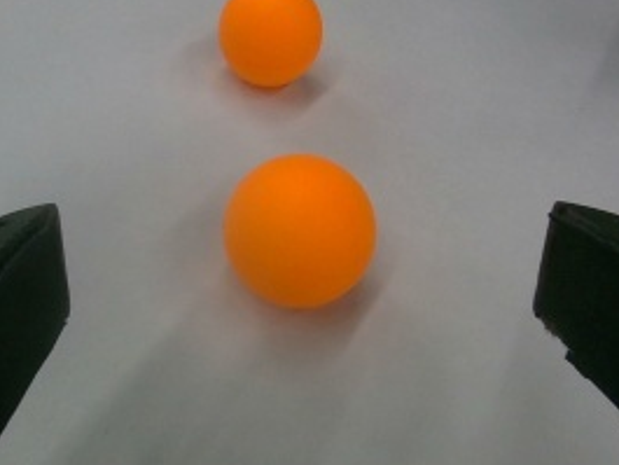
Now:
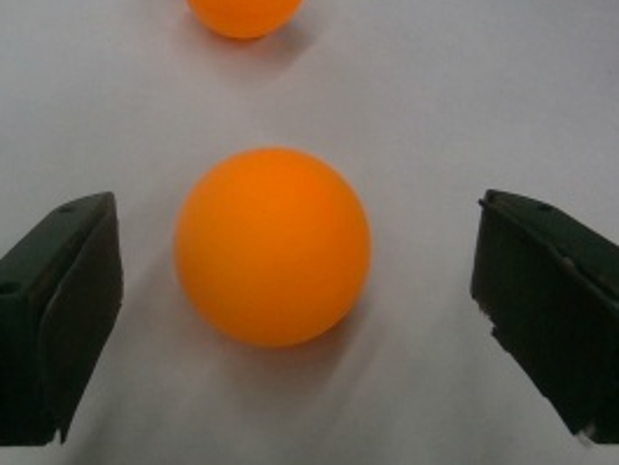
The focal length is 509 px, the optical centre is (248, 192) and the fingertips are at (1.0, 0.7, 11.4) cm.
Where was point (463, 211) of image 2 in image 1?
[459, 218]
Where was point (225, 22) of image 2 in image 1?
[255, 73]
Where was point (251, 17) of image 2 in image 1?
[276, 69]
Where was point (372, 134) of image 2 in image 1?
[379, 159]
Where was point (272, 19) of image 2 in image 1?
[293, 70]
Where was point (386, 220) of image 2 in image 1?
[393, 225]
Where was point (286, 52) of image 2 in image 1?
[306, 97]
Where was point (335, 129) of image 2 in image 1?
[348, 156]
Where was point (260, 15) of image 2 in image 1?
[283, 67]
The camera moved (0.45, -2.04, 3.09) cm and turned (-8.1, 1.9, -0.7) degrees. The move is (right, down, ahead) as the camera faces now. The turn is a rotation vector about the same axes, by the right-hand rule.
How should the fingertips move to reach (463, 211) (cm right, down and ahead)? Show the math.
Same point in image 1: (459, 218)
Lens distortion: small
Without the rotation = (459, 218) rotated by (8.1, -1.9, 0.7) degrees = (440, 148)
Shift in y = 148 - 211 = -63 px
Pixels from centre = 148 - 192 = -44 px
Depth = (focal length × move down - pixels from centre × move ahead) / shift = (509 × (-2.04) - (-44) × 3.09) / (-63) = (-1038.36 - (-135.96)) / (-63) = -902.4 / (-63) = 14.3 cm
Right of the camera = (x - centre x) × depth / focal length = (463 - 248) × 14.3 / 509 = 6.0 cm
Down from the camera = (y - centre y) × depth / focal length = (211 - 192) × 14.3 / 509 = 0.5 cm
Offset = (right, down, depth) - fingertips = (6.0, 0.5, 14.3) - (1.0, 0.7, 11.4) = (5.0, -0.2, 2.9) cm
Is that point where the fingertips would close? no
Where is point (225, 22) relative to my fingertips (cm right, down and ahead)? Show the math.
Same point in image 1: (255, 73)
Lens distortion: small
Without the rotation = (255, 73) rotated by (8.1, -1.9, 0.7) degrees = (240, -6)
Shift in y = -6 - 22 = -28 px
Pixels from centre = -6 - 192 = -198 px
Depth = (focal length × move down - pixels from centre × move ahead) / shift = (509 × (-2.04) - (-198) × 3.09) / (-28) = (-1038.36 - (-611.82)) / (-28) = -426.54 / (-28) = 15.2 cm
Right of the camera = (x - centre x) × depth / focal length = (225 - 248) × 15.2 / 509 = -0.7 cm
Down from the camera = (y - centre y) × depth / focal length = (22 - 192) × 15.2 / 509 = -5.1 cm
Offset = (right, down, depth) - fingertips = (-0.7, -5.1, 15.2) - (1.0, 0.7, 11.4) = (-1.7, -5.8, 3.8) cm
Is that point where the fingertips would close? no
